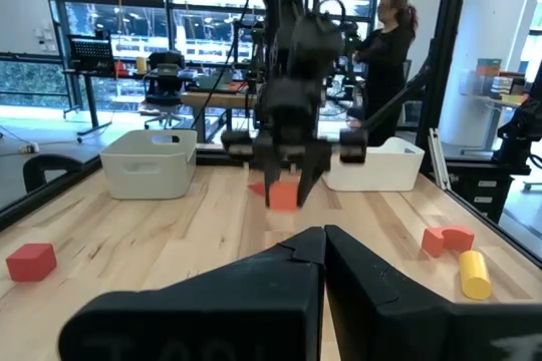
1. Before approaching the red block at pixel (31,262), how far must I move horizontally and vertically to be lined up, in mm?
Left 292 millimetres; down 143 millimetres.
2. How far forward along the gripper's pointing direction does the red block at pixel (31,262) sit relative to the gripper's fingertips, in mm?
Roughly 200 millimetres.
